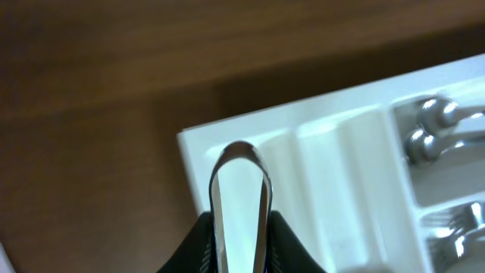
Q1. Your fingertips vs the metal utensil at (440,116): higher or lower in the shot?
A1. lower

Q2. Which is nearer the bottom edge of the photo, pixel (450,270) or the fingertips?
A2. pixel (450,270)

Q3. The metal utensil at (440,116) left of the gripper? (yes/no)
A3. no

